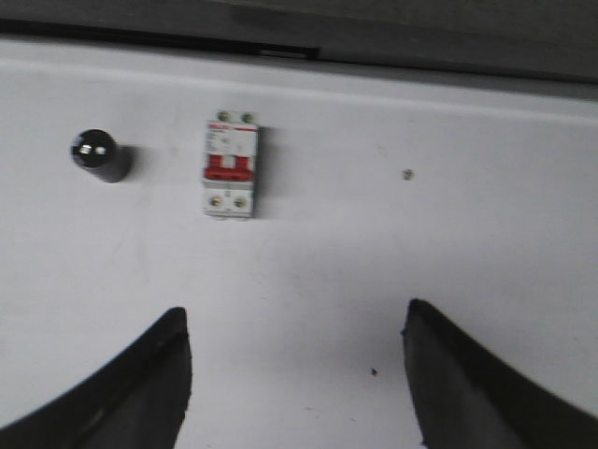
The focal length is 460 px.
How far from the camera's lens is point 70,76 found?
1.239 ft

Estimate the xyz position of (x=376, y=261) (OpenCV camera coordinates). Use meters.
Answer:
(0.067, 0.040, 0.384)

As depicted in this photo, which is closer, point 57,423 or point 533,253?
point 57,423

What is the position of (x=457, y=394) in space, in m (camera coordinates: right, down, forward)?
(0.029, 0.032, 0.083)

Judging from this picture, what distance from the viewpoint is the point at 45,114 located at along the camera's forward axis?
371 millimetres

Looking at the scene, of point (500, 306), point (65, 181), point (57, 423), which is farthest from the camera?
point (500, 306)

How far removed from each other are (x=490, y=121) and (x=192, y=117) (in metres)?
0.262

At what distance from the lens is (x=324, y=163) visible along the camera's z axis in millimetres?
392

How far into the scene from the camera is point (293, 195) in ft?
1.262

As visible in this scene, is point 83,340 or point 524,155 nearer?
point 83,340

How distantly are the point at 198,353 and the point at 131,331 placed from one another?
0.054 m

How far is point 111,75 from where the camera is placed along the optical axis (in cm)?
38.1

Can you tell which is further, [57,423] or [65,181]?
[65,181]

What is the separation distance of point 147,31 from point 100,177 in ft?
0.375

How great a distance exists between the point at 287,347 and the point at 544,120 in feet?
1.004

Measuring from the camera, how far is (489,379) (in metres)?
0.078

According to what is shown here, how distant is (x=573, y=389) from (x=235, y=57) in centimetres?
39.8

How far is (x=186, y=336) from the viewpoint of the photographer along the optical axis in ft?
0.347

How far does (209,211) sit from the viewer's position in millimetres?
336

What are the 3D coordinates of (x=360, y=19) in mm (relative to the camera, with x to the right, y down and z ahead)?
(43, -129, 307)

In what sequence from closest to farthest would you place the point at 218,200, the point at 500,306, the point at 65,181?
the point at 218,200, the point at 65,181, the point at 500,306

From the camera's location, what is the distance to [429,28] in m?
0.314

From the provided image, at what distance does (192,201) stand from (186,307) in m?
0.084
